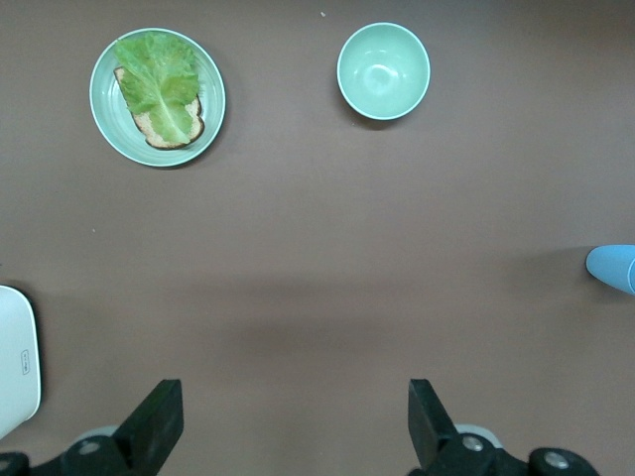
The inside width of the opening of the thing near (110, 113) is 7.2 inches.
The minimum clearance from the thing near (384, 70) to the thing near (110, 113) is 6.7 inches.
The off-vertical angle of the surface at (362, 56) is 59 degrees.
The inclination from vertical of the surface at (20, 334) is 3 degrees.
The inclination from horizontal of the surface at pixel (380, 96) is 6 degrees.
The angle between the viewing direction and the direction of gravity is 7 degrees.
